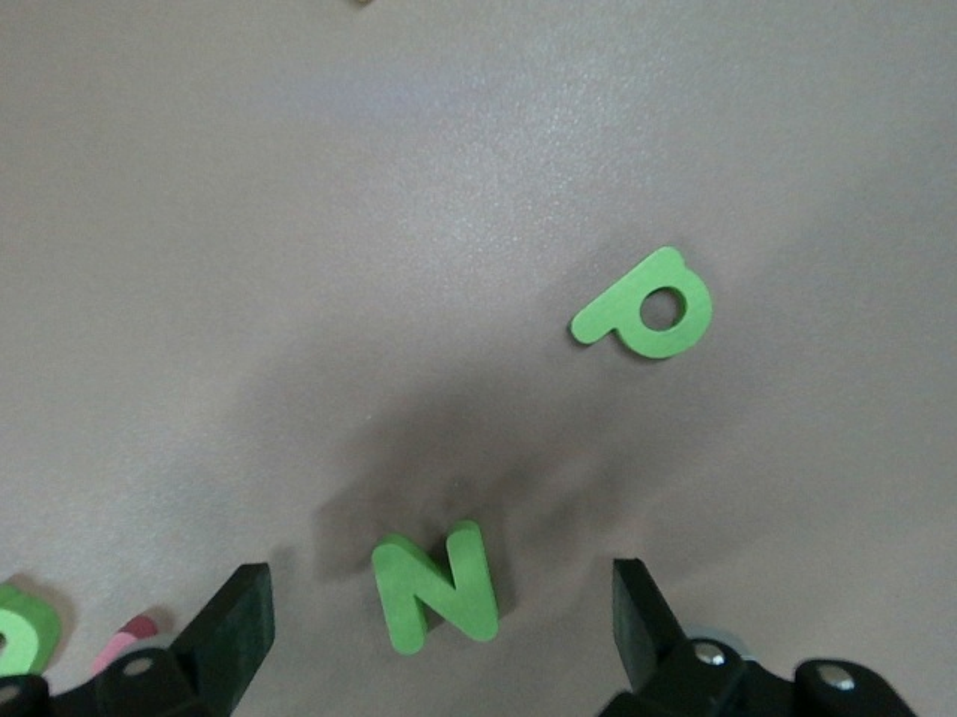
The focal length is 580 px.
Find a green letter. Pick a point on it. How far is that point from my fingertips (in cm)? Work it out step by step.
Where the fingertips would meet: pixel (443, 571), depth: about 16.4 cm
Green letter: pixel (413, 583), depth: about 15.3 cm
Ahead = object depth - fingertip depth = 15.3 - 16.4 = -1.1 cm
Right of the fingertips: about -0.7 cm
Down from the fingertips: about -0.1 cm
Distance = sqrt(ahead^2 + right^2 + down^2) = sqrt((-1.1)^2 + (-0.7)^2 + (-0.1)^2) = 1.3 cm
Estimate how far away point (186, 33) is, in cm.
14.5
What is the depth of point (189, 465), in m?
0.16
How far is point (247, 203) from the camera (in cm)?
14.9
